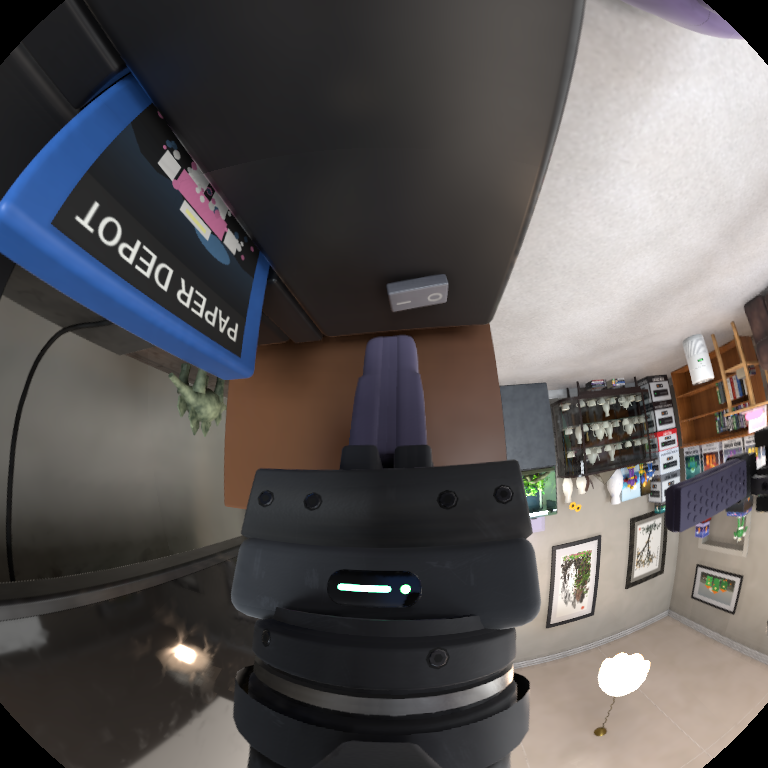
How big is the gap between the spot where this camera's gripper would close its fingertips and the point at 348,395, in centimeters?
7.8

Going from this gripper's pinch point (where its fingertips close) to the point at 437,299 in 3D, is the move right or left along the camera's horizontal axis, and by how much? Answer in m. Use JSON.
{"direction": "right", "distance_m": 0.020}

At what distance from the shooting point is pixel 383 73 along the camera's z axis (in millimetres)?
41

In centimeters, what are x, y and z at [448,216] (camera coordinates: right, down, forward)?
(2.1, -5.6, 8.8)

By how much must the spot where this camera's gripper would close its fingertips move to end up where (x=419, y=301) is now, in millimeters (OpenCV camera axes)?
(12, -22, 0)

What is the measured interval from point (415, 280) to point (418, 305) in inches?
0.57

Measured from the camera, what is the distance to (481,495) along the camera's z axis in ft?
0.204

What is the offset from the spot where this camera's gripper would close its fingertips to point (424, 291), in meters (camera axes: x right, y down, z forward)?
(0.014, -0.025, -0.007)

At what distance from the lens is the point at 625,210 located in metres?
0.580

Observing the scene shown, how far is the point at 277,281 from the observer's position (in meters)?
0.122

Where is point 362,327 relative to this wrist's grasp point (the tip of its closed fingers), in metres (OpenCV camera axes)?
(-0.016, -0.018, 0.039)

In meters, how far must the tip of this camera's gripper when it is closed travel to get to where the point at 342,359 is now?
0.084

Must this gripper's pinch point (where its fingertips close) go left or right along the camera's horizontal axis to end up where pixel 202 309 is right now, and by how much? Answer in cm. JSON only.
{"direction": "left", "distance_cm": 5.6}

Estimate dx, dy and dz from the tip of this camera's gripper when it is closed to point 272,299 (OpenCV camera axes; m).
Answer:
(-0.057, -0.026, 0.004)

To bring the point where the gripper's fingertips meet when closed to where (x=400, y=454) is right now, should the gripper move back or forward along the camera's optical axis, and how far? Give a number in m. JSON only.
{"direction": "back", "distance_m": 0.047}

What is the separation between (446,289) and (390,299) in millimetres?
25

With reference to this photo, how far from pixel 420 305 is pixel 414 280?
1.5cm

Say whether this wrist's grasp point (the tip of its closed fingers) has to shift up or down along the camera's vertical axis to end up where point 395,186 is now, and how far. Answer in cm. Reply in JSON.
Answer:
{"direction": "up", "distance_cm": 4.4}

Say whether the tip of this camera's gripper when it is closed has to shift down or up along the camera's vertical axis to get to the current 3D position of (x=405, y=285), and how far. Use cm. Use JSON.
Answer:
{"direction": "up", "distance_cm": 2.7}

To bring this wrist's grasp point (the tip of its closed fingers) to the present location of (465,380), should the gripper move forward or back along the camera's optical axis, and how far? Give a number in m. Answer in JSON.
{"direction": "forward", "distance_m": 0.062}
